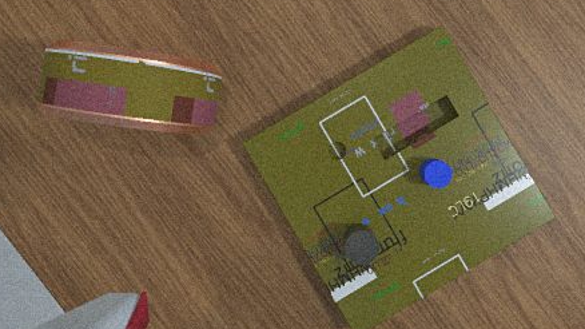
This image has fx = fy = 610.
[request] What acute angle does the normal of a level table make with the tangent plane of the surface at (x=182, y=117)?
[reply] ~41 deg.
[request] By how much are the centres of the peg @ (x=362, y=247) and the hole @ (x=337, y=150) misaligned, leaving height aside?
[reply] ~5.0 centimetres.
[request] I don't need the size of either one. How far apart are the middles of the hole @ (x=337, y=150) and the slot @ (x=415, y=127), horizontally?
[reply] ~4.5 centimetres.
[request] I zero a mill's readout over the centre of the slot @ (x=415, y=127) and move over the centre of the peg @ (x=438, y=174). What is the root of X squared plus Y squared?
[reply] ~2.6 centimetres.
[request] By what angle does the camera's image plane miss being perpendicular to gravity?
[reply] ~5 deg.
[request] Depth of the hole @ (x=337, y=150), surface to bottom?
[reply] ~0.5 centimetres.
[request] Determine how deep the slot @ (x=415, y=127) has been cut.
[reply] ~1.1 centimetres.
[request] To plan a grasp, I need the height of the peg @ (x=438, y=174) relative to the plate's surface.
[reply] ~1.5 centimetres.
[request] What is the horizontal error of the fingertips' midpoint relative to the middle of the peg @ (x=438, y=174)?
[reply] ~5.7 centimetres.
